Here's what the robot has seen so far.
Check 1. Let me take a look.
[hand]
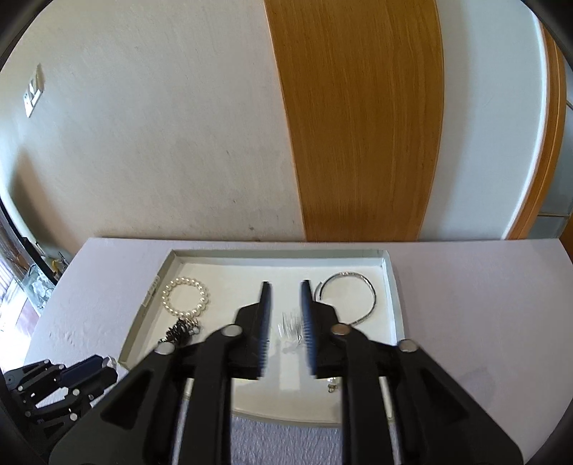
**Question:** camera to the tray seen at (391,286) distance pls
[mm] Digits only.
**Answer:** 210

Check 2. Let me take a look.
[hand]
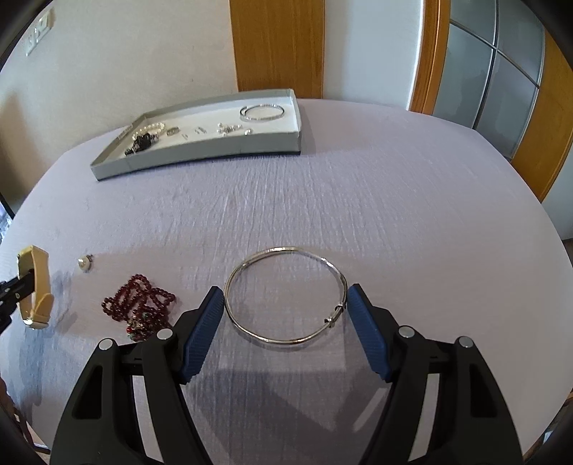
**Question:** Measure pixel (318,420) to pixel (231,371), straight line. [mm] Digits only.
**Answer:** 55

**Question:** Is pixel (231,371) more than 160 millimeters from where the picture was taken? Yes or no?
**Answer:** no

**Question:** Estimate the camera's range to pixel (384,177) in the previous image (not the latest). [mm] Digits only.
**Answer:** 222

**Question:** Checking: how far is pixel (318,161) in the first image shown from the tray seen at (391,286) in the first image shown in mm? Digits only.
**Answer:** 155

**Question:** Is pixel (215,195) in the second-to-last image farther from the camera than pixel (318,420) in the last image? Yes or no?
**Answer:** yes

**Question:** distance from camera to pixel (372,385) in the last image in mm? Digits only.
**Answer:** 95

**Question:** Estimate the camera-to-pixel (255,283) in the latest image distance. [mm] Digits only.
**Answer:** 138

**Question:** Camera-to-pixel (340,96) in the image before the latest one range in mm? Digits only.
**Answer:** 173

